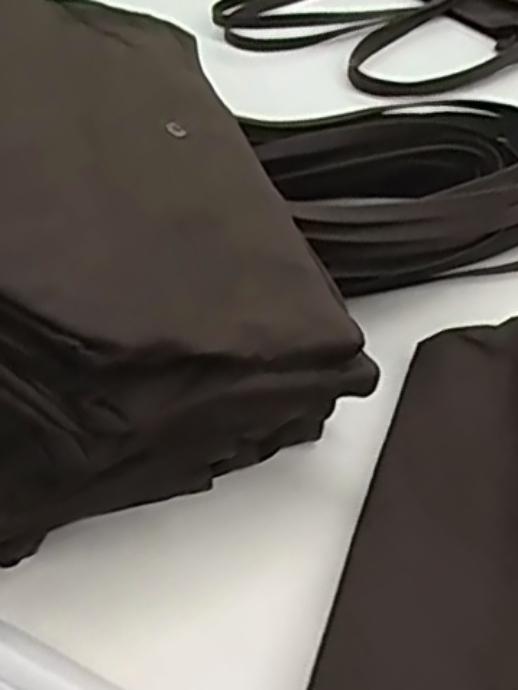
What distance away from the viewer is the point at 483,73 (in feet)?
2.94

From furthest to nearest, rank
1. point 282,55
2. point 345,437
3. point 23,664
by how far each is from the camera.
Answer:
point 282,55
point 345,437
point 23,664

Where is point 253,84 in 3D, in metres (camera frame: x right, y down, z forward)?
(-0.005, -0.281, 0.872)

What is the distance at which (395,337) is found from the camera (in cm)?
62.6

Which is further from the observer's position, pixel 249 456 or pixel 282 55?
pixel 282 55

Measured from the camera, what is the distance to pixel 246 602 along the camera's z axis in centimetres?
45.2

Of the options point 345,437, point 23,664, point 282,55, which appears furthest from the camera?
point 282,55

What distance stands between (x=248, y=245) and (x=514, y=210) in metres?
0.25

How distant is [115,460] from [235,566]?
0.10 m

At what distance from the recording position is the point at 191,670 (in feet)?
1.41

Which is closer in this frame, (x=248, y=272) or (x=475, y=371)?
(x=248, y=272)

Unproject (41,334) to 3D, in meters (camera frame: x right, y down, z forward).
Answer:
(-0.105, -0.005, 0.395)

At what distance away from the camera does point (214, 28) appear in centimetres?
92.0

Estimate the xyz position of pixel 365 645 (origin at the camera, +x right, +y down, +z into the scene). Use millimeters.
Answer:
(51, 145, 413)

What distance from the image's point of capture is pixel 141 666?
0.43 meters

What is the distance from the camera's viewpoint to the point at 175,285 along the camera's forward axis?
43.5 centimetres

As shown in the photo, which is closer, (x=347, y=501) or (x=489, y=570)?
(x=489, y=570)

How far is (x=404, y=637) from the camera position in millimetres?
416

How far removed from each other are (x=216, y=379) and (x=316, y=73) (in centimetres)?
55.1

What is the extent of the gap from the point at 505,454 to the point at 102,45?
40.8 centimetres

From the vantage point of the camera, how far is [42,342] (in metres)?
0.40

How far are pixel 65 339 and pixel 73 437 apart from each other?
0.157ft

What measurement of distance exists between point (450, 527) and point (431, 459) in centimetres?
5.1
